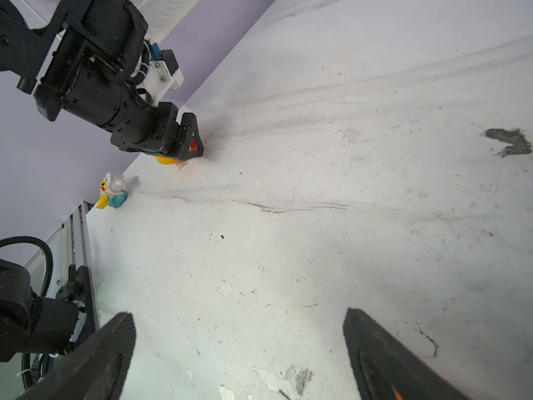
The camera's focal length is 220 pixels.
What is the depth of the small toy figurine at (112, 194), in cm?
40.7
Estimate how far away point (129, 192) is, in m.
0.471
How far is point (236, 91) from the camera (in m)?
0.448
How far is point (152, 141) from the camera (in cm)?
30.5
